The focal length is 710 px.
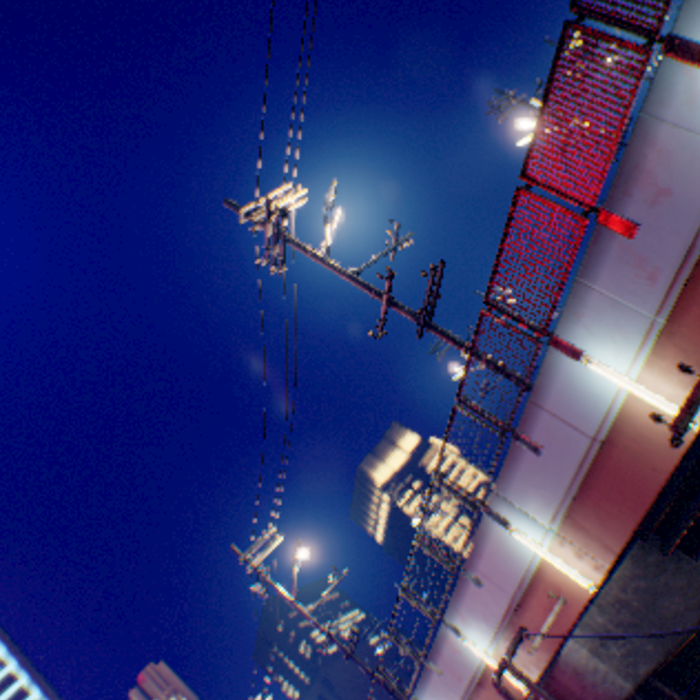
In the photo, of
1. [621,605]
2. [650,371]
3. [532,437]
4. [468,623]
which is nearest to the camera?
[650,371]

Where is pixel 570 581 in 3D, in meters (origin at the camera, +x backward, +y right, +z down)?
(-14.72, 4.45, 4.51)

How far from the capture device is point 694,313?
384 inches

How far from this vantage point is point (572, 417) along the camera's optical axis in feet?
40.2

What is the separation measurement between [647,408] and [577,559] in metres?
4.36

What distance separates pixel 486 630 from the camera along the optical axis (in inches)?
698

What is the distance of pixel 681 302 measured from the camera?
32.1 ft

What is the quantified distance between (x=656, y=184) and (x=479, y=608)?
11710 millimetres

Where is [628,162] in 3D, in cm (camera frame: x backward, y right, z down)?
(-913, 373, -255)

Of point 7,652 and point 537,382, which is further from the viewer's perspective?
point 7,652

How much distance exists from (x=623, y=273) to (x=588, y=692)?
30.6 feet

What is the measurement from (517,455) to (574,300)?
392 centimetres

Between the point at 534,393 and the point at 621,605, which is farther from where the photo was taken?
the point at 621,605

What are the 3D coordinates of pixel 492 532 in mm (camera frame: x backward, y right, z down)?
(-15502, 3067, 3743)

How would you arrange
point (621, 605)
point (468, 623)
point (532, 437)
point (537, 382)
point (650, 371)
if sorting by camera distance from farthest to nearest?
1. point (468, 623)
2. point (621, 605)
3. point (532, 437)
4. point (537, 382)
5. point (650, 371)

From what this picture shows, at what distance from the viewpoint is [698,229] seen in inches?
356

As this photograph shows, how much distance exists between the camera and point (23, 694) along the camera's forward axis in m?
72.2

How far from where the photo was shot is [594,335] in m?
11.0

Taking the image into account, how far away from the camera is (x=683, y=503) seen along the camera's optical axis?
16.2m

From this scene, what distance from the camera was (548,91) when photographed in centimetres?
917

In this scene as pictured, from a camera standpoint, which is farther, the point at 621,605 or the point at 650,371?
the point at 621,605

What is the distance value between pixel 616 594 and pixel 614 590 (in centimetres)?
10

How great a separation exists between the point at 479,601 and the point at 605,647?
2.98 metres
